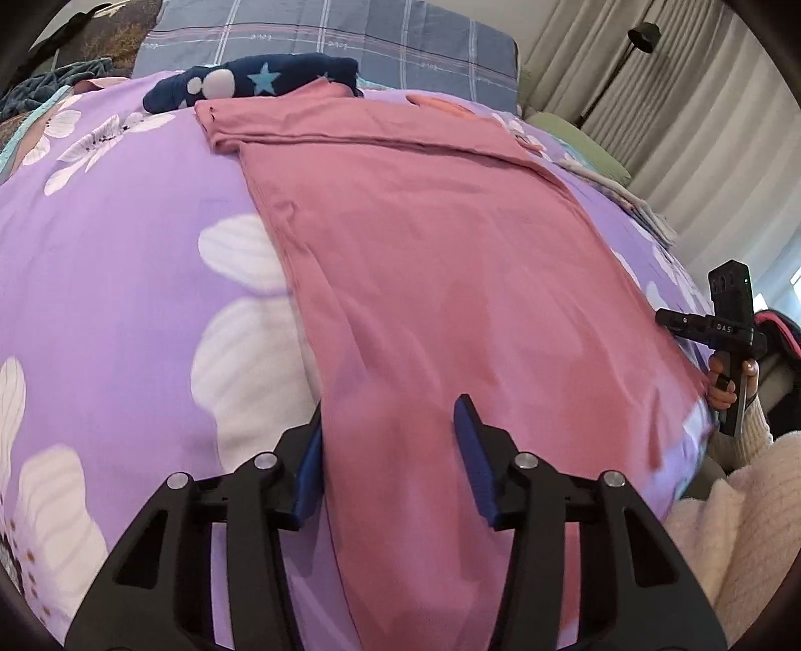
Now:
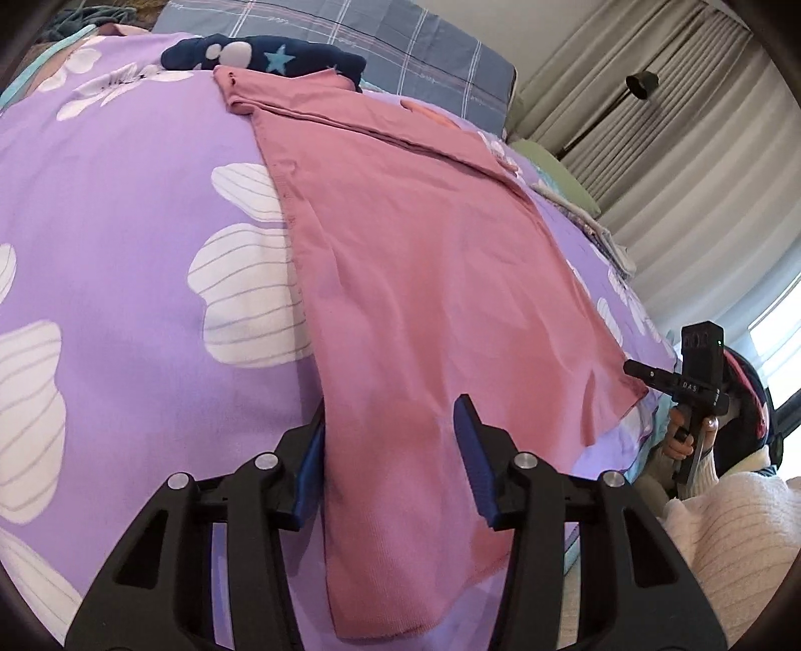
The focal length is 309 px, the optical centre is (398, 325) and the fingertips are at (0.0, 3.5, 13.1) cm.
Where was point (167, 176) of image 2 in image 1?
[153, 253]
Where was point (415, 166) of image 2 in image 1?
[431, 171]
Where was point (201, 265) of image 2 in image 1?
[203, 367]
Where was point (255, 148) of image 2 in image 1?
[246, 193]
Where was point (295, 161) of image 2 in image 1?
[291, 200]
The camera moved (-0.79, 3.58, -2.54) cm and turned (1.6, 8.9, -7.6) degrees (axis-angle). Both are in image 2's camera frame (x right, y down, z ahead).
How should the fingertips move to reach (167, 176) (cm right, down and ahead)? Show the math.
Same point in image 1: (153, 253)
Lens distortion: too large to triangulate
Estimated depth ≈ 13.4 cm
Right of the camera ≈ -14.3 cm
Down from the camera ≈ -9.2 cm
From the fingertips = (right, down, depth) − fingertips = (-14.3, -9.2, 13.4) − (0.0, 3.5, 13.1) = (-14.3, -12.7, 0.3) cm
Would closing now pinch that exact spot? no
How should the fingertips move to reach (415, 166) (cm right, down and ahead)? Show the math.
Same point in image 1: (431, 171)
Lens distortion: too large to triangulate
Estimated depth ≈ 29.7 cm
Right of the camera ≈ 1.9 cm
Down from the camera ≈ -17.0 cm
From the fingertips = (right, down, depth) − fingertips = (1.9, -17.0, 29.7) − (0.0, 3.5, 13.1) = (1.9, -20.5, 16.6) cm
Would closing now pinch that exact spot? no
